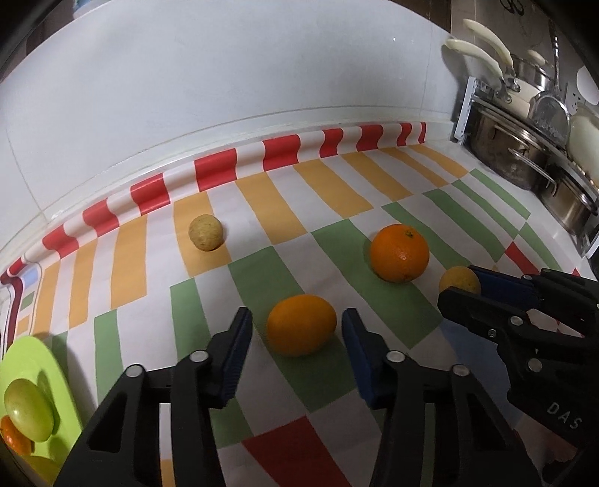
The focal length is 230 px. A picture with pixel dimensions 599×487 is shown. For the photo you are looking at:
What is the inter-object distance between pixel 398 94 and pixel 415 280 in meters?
0.30

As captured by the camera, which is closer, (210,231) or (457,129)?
(210,231)

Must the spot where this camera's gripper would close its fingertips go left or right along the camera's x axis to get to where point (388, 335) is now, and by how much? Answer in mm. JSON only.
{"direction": "right", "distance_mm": 56}

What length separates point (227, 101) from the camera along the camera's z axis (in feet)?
0.63

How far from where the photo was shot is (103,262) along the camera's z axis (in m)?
0.17

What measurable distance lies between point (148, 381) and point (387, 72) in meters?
0.40

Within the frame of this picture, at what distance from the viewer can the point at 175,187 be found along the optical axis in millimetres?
207

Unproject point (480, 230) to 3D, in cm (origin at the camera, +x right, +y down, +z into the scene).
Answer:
(19.9, -2.7, 19.1)

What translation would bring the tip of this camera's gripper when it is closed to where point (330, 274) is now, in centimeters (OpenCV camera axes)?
(2.4, -2.1, 2.8)

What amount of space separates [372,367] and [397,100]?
37.6cm

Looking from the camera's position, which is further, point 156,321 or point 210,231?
point 210,231

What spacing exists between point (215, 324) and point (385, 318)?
107 mm

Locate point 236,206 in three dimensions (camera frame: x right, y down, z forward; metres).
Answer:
(-0.056, -0.045, 0.208)

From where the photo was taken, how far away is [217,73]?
0.16 meters

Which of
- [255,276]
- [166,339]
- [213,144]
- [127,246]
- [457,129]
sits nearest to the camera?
[166,339]

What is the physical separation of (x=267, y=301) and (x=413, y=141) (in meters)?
0.36

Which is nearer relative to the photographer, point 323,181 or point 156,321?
point 156,321

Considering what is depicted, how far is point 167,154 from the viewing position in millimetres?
197

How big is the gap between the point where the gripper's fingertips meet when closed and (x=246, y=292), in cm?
3.9

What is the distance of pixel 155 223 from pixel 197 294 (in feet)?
0.34

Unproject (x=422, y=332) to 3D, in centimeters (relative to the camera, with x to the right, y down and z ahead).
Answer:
(8.1, 5.0, 12.7)

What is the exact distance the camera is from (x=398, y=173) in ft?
0.83

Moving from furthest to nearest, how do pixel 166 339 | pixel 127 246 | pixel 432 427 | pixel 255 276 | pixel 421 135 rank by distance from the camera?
pixel 421 135
pixel 127 246
pixel 255 276
pixel 166 339
pixel 432 427

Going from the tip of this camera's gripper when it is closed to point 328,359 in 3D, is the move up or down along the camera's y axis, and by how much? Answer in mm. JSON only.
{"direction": "down", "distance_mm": 24}

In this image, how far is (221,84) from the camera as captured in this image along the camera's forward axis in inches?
6.91

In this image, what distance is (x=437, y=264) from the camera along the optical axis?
0.16 m

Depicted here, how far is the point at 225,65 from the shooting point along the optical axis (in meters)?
0.16
